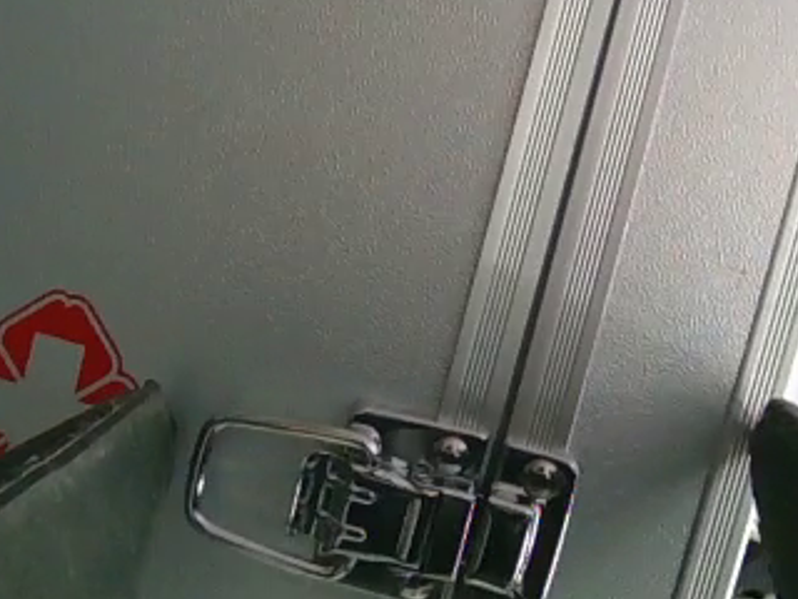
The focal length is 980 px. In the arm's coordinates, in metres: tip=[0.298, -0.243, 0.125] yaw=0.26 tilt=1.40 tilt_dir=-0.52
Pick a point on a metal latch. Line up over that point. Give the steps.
Metal latch: at (402, 520)
Going straight down, the gripper lands at: (379, 397)
Gap right in the image ~ -0.016 m, after correcting for the viewing angle (in raw pixels, the point is right of the landing spot)
Gap up in the image ~ 0.004 m
Image right, in the arm's axes = (cos(yaw), sin(yaw)) = (cos(0.26), sin(0.26)) = (0.966, 0.257)
Image up, in the arm's axes = (-sin(yaw), cos(yaw)) = (-0.257, 0.966)
Move = gap right * image right + gap up * image up = -0.016 * (0.966, 0.257) + 0.004 * (-0.257, 0.966) = (-0.016, 0.000) m
Target = tip + move = (0.298, -0.243) + (-0.016, 0.000) = (0.282, -0.243) m
Distance to move = sqrt((-0.016)**2 + 0.000**2) = 0.016 m
Already lined up (within 0.02 m)? 0.016 < 0.02, so yes
